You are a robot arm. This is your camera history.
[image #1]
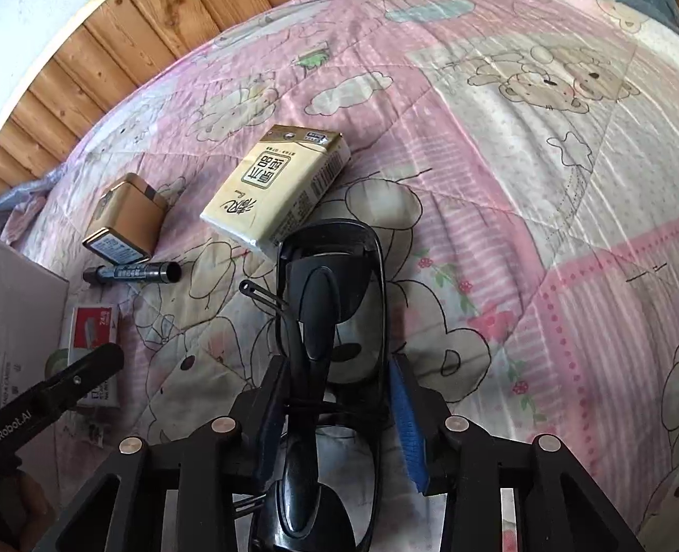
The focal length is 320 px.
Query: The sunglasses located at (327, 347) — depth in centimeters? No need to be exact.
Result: ~11 centimeters.
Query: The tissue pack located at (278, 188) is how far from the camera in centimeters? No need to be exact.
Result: ~15 centimeters.
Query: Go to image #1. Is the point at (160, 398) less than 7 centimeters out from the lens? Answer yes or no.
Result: No.
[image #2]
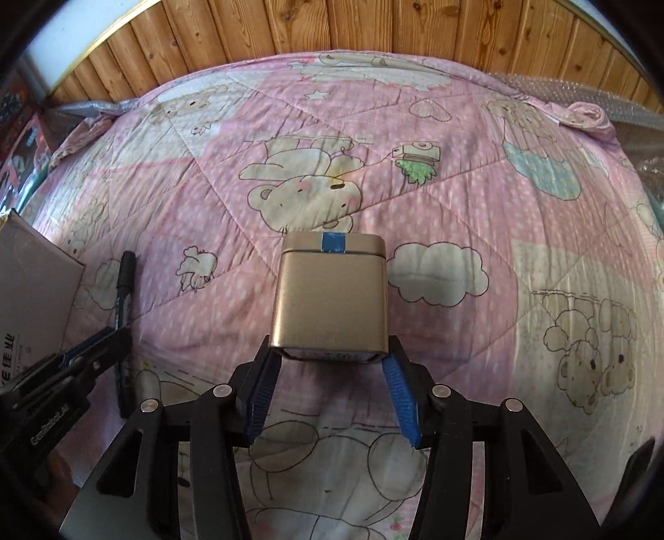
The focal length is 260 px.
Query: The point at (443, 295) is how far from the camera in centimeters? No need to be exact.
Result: ~14 centimeters.
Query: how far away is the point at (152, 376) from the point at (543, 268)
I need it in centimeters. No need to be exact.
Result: ~29 centimeters.
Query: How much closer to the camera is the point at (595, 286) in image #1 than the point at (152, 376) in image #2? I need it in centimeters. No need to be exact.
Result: 3 centimeters.
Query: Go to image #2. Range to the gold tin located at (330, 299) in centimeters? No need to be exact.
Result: ~10 centimeters.
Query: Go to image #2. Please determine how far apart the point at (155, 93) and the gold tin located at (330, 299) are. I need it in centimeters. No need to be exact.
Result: ~57 centimeters.
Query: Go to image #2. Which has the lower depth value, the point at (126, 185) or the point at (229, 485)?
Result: The point at (229, 485).
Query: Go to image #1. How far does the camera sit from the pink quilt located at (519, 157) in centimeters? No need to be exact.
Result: ~14 centimeters.
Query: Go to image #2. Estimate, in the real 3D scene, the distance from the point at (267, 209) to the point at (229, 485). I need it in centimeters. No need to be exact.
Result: ~17 centimeters.
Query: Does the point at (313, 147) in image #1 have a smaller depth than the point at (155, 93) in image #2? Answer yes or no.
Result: Yes.
